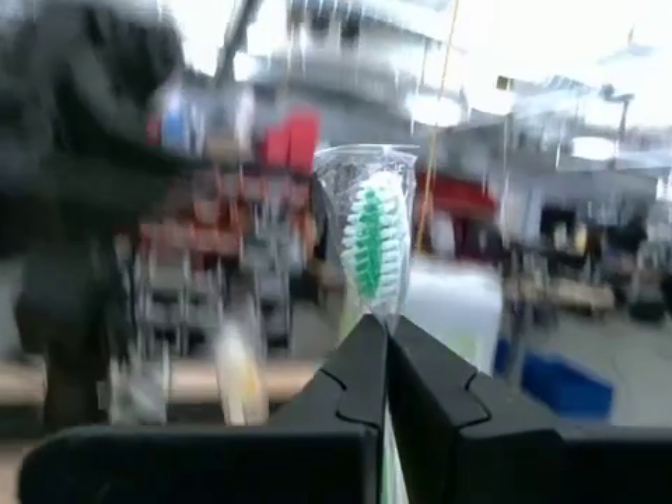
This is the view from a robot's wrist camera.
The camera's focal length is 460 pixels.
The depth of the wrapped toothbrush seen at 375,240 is 10 cm.
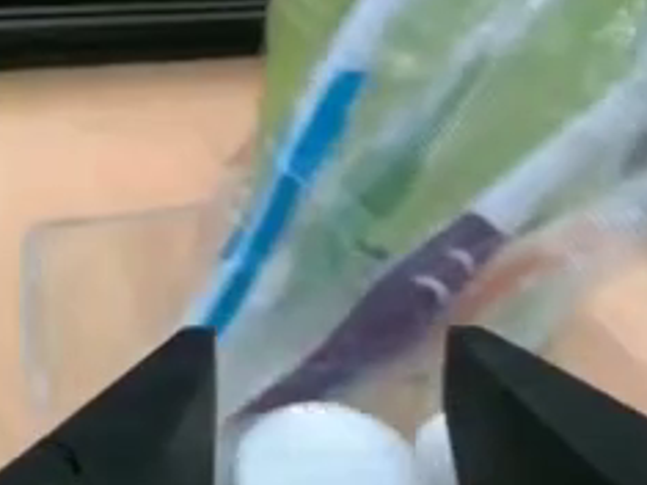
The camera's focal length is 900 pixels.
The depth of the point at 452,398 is 11 cm.
